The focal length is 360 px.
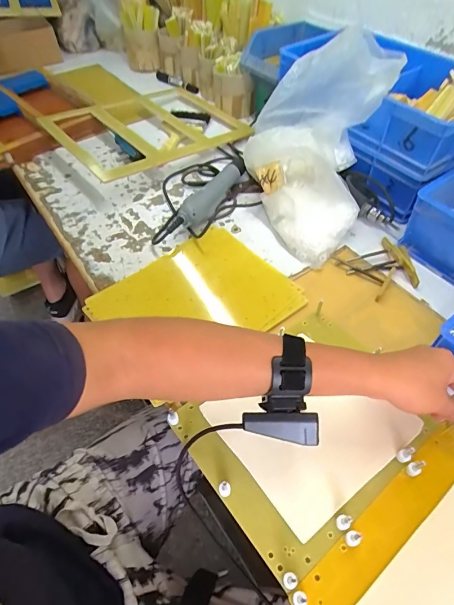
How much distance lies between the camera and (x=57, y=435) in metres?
1.121

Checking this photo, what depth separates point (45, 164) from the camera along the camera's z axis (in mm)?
713

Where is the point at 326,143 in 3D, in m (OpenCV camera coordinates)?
(0.149, -0.237, 0.537)

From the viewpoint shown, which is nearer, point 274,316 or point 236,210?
point 274,316

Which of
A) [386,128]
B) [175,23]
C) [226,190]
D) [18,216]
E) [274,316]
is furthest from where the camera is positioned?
[175,23]

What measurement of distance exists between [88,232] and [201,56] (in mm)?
571

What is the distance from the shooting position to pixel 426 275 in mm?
544

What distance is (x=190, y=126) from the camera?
2.661 feet

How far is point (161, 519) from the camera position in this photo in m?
0.503

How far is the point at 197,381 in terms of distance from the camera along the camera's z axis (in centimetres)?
32.2

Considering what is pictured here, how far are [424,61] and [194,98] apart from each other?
554mm

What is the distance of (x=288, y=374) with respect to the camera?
31.7 cm

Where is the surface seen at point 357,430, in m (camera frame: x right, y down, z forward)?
(0.139, 0.136, 0.384)

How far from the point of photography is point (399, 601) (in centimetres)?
30.5

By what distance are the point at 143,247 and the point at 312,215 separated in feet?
0.873

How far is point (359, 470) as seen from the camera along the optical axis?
36.8 cm

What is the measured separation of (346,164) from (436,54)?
10.28 inches

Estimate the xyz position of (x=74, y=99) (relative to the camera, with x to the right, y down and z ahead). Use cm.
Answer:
(-36.7, -48.6, 86.7)

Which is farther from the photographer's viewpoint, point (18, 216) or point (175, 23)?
point (175, 23)

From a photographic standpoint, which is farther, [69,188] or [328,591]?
[69,188]

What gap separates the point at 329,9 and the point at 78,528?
0.960m

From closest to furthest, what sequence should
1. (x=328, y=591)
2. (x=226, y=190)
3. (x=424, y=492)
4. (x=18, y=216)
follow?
(x=328, y=591) → (x=424, y=492) → (x=226, y=190) → (x=18, y=216)

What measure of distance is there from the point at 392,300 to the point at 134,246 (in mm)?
396
